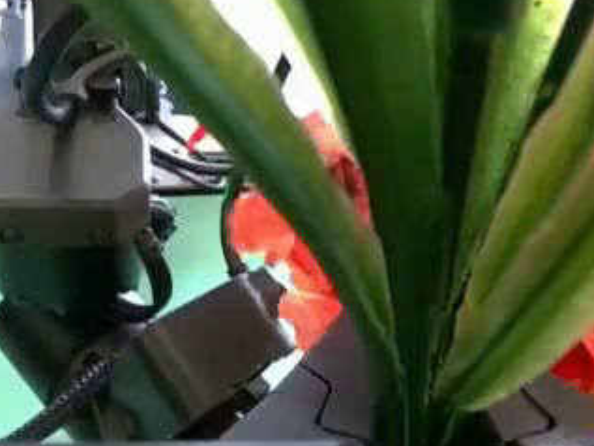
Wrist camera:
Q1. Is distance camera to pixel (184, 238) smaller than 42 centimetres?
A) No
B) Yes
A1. A

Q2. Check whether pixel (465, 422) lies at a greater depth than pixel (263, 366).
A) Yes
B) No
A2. B

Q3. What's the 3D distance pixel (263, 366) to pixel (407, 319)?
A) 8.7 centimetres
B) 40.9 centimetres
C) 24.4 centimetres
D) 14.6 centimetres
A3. D

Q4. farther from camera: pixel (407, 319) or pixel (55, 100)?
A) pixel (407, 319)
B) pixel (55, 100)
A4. B

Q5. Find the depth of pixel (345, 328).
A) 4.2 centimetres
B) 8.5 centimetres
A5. B

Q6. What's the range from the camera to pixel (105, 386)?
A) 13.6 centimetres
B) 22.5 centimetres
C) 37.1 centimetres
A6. B

